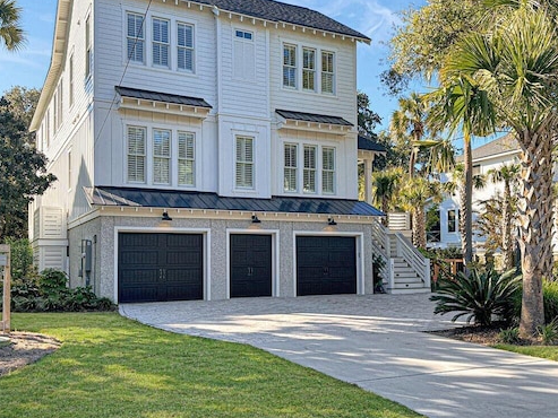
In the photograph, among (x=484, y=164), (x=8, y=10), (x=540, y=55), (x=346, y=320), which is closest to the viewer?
(x=540, y=55)

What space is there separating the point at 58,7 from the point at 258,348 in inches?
683

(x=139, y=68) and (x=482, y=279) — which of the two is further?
(x=139, y=68)

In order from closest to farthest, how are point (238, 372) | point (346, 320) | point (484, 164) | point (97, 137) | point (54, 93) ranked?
1. point (238, 372)
2. point (346, 320)
3. point (97, 137)
4. point (54, 93)
5. point (484, 164)

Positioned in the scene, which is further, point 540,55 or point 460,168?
point 460,168

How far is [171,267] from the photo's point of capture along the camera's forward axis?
17937 mm

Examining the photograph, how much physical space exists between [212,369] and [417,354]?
3442 mm

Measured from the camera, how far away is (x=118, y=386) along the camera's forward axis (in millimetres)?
6769

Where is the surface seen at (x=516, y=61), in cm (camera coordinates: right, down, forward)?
(405, -252, 1009)

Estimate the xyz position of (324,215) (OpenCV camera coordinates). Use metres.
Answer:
(1.51, 0.21, 19.92)

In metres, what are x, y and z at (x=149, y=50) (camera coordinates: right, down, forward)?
(-3.96, -4.88, 18.29)

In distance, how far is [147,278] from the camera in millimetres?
17526

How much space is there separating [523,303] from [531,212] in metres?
1.64

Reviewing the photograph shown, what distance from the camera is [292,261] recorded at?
19.7 m

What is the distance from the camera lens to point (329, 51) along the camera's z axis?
70.7 ft

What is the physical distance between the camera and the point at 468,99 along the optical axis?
404 inches

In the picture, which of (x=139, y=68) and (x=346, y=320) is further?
(x=139, y=68)

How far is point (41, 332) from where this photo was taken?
10846 millimetres

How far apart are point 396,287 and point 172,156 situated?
9.11 metres

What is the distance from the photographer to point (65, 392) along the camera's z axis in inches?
256

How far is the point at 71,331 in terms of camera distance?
1096 cm

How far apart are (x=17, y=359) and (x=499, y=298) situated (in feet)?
28.0

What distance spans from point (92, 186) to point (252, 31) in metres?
7.51
